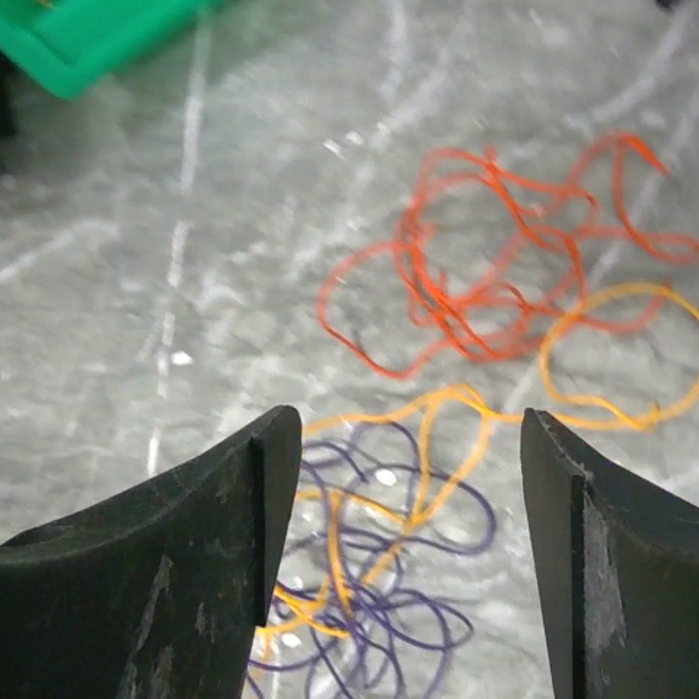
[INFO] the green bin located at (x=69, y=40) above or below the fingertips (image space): above
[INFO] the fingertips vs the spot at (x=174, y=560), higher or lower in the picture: higher
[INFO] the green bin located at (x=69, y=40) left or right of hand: left
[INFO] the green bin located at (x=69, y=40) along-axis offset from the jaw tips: 179 millimeters
